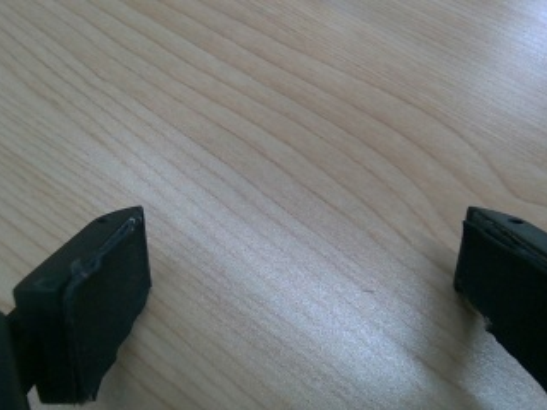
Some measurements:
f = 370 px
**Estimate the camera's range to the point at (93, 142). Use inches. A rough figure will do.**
~5 inches

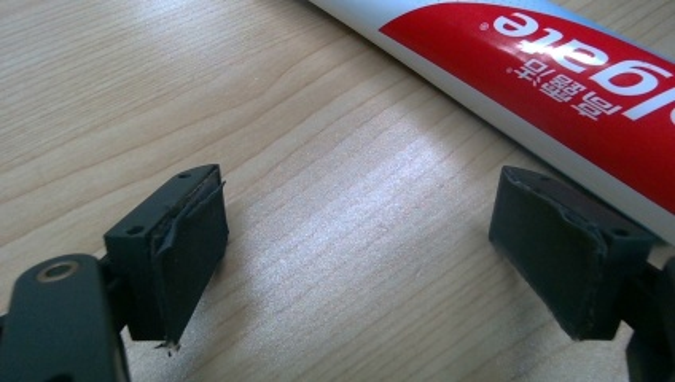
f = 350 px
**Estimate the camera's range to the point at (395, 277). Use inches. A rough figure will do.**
~4 inches

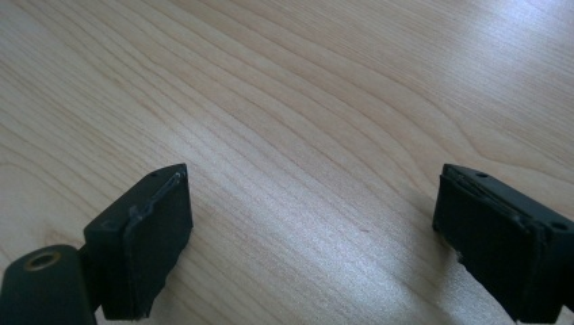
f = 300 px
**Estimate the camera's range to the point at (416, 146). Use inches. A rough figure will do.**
~5 inches

